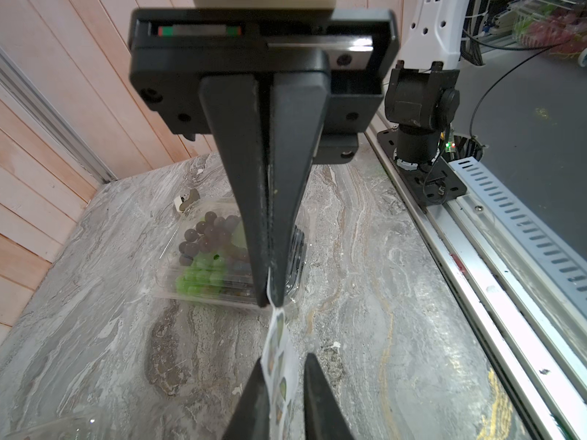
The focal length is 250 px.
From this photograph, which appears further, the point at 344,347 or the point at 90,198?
the point at 90,198

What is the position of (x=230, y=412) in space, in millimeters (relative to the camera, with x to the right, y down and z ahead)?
(-69, 196, 262)

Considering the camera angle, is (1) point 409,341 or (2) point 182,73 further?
(1) point 409,341

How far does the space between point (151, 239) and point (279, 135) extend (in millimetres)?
486

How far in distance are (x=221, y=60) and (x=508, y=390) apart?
0.33 m

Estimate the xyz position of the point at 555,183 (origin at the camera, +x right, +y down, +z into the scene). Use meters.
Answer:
(0.351, -0.046, 0.342)

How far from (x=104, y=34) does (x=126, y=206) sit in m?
0.34

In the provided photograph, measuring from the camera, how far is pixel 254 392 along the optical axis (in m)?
0.07

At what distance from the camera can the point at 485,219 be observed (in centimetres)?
33.2

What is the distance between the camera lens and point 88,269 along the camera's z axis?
18.32 inches

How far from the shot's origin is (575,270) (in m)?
0.27

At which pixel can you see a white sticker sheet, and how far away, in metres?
[276,342], 0.084 metres

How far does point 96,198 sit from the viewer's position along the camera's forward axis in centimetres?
63.5

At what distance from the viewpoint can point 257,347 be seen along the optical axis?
0.978ft

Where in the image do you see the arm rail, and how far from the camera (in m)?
[473, 236], 0.323 m

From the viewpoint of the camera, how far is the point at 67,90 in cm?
57.3

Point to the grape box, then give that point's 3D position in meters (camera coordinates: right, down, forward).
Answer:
(207, 259), at (-0.113, 0.049, 0.320)

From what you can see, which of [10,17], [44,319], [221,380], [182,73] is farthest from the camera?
[10,17]

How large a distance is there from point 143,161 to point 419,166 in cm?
71.4

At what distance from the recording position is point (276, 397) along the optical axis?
7.6cm
